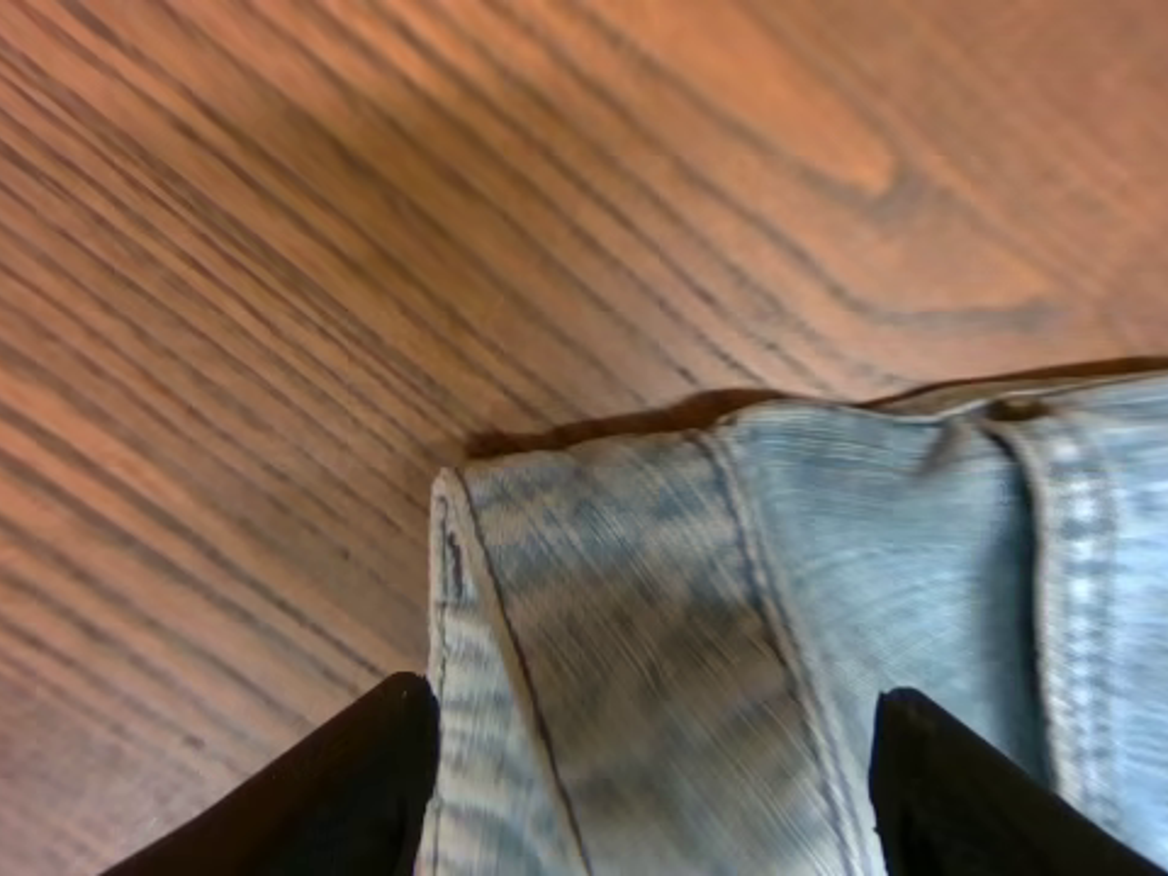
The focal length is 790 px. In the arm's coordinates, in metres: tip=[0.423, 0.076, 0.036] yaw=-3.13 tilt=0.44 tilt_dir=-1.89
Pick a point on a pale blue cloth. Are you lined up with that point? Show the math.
Pale blue cloth: pixel (1122, 558)
Where the gripper would land: (617, 616)
Error right in the picture ~ 0.101 m
Error up in the picture ~ 0.008 m
Picture right, in the arm's axes = (cos(yaw), sin(yaw)) = (cos(-3.13), sin(-3.13)) = (-1.000, -0.012)
Picture up, in the arm's axes = (-sin(yaw), cos(yaw)) = (0.012, -1.000)
Move = error right * picture right + error up * picture up = 0.101 * (-1.000, -0.012) + 0.008 * (0.012, -1.000) = (-0.101, -0.009) m
New position = tip + move = (0.423, 0.076) + (-0.101, -0.009) = (0.322, 0.067) m
Distance to move = sqrt((-0.101)**2 + (-0.009)**2) = 0.101 m
Lined up (within 0.02 m)? 0.101 >= 0.02, so no
